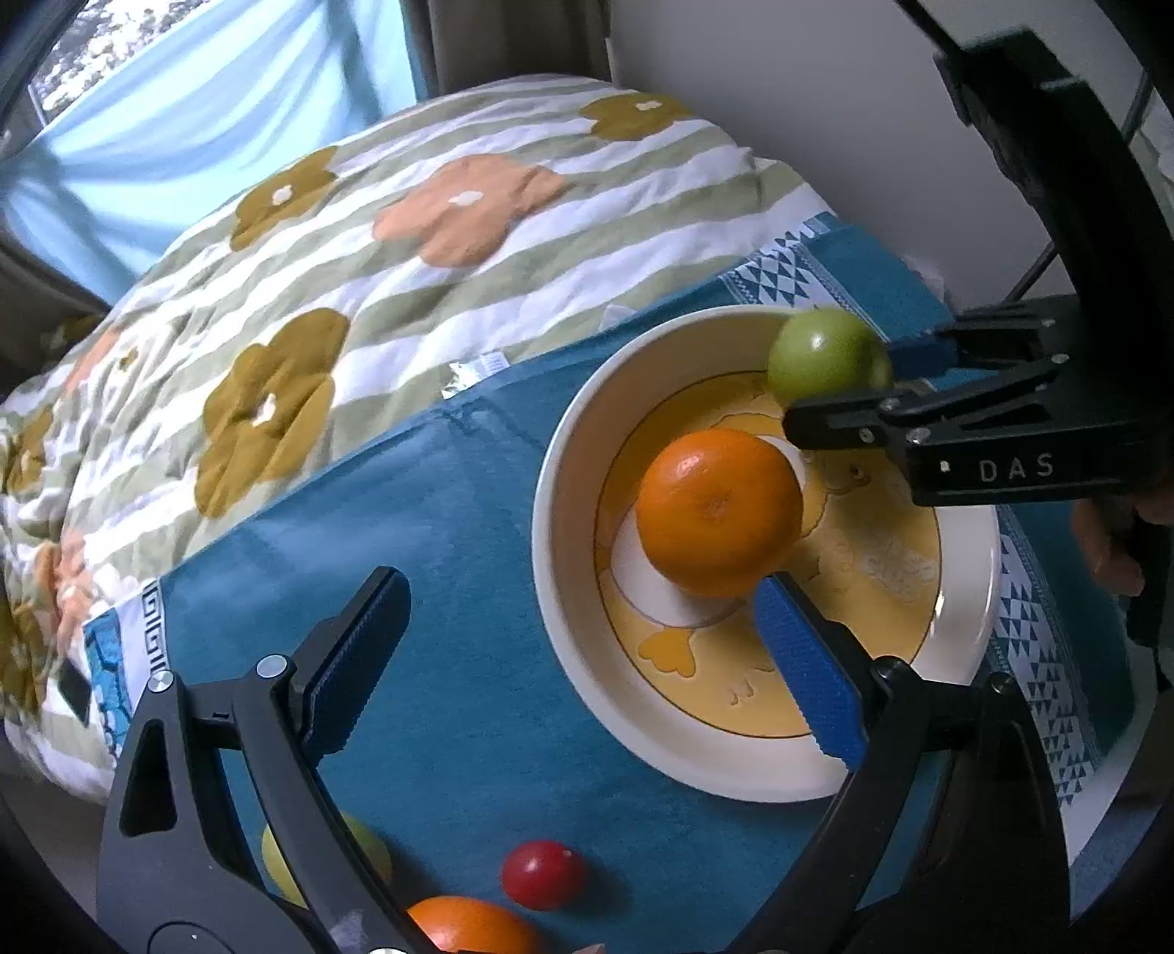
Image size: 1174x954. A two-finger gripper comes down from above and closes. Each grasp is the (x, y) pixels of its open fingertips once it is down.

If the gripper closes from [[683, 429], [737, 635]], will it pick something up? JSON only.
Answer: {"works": true}

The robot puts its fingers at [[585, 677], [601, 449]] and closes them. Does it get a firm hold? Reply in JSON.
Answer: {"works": false, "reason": "misses"}

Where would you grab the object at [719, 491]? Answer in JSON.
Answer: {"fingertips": [[629, 462], [795, 587]]}

